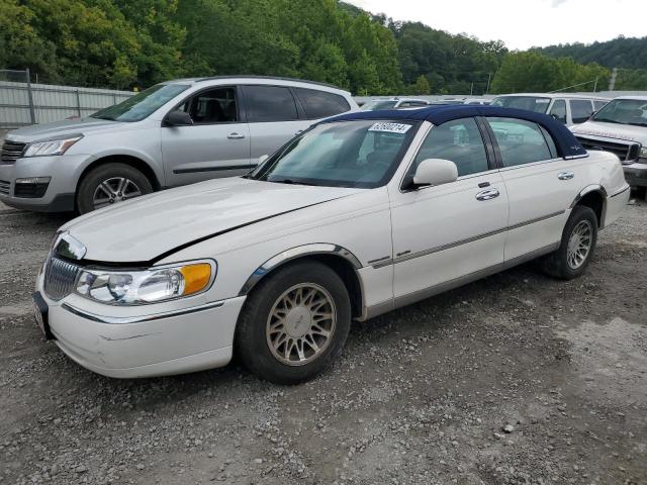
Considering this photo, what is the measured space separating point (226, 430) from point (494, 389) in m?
1.54

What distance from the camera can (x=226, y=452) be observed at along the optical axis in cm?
250

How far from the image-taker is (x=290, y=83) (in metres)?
7.54

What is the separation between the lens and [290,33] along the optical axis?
64.5 metres

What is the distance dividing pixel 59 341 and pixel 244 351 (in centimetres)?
98

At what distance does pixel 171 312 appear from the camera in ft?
8.33

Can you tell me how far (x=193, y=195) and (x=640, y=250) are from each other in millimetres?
5152

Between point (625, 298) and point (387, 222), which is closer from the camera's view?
point (387, 222)

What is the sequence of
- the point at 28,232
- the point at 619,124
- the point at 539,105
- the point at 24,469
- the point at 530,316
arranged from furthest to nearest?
1. the point at 539,105
2. the point at 619,124
3. the point at 28,232
4. the point at 530,316
5. the point at 24,469

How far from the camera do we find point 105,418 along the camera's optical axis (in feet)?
8.96

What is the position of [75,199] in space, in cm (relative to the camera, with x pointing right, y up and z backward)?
(-279, 48, -589)

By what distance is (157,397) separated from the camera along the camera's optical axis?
9.59 ft

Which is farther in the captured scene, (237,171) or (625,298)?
(237,171)

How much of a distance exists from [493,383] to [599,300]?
193cm

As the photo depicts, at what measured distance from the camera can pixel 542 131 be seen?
4613mm

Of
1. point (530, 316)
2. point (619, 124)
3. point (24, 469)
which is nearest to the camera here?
point (24, 469)

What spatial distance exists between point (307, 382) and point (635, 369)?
2082 millimetres

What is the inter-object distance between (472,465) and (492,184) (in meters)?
2.17

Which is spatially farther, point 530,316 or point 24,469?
point 530,316

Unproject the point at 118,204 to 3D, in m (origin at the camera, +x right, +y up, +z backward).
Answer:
(-1.42, 0.26, -3.63)

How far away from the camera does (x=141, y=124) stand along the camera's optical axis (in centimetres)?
625

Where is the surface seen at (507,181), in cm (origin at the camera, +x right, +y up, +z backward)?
(142, 47, -404)

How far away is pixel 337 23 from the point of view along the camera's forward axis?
69.9 metres
